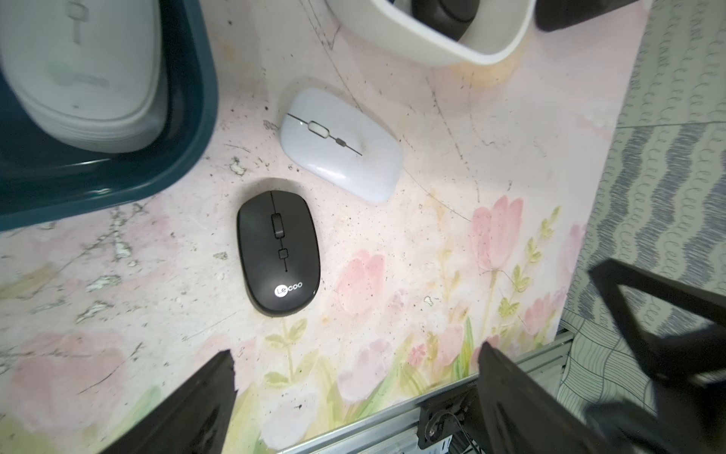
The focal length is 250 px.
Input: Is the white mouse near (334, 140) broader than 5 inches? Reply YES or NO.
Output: NO
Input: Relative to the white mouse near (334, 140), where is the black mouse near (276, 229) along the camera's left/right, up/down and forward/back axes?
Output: Left: 1.7 inches, down: 2.4 inches, back: 0.1 inches
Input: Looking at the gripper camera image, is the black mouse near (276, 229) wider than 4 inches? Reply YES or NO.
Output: NO
